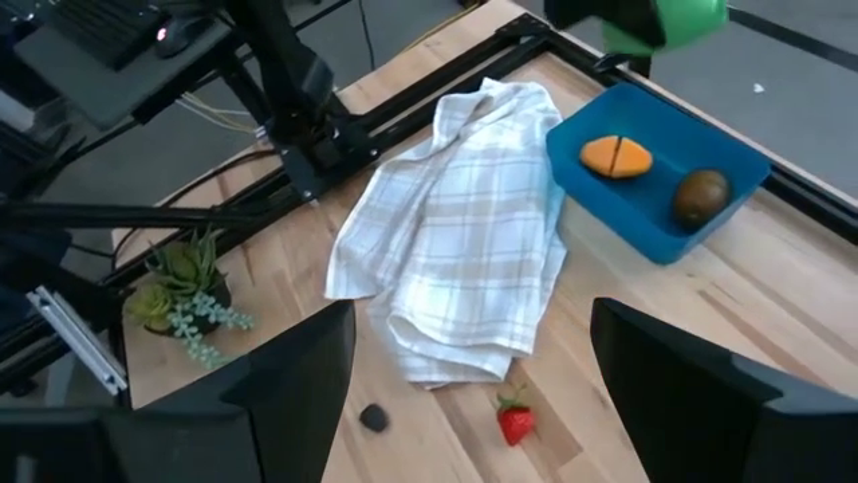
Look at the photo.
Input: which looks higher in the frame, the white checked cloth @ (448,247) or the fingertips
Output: The white checked cloth @ (448,247)
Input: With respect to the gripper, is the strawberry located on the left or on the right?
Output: Right
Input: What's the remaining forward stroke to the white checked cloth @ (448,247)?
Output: 36.5 centimetres
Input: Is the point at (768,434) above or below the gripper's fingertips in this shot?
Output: Below
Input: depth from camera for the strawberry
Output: 37.5 centimetres
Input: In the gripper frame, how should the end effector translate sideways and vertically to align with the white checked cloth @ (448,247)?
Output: 0.1 centimetres right and 12.5 centimetres down
